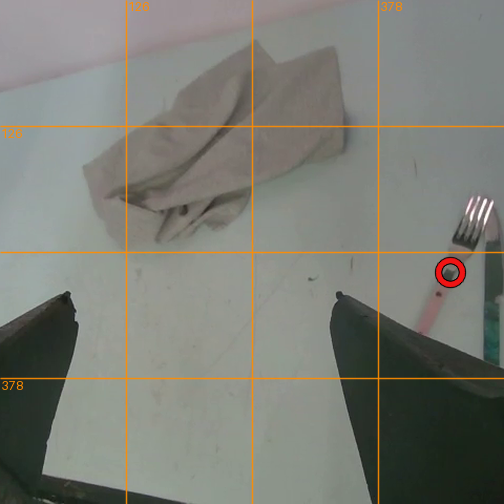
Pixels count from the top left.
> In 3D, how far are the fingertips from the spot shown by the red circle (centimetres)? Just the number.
40.6
